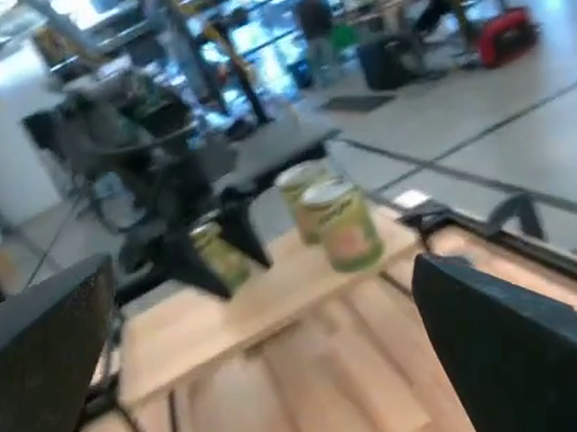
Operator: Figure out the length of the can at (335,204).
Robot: 109mm.
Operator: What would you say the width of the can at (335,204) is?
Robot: 61mm.
